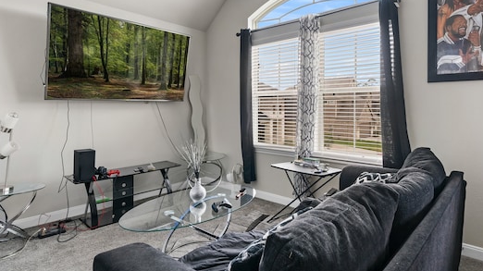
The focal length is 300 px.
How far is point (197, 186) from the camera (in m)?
2.504
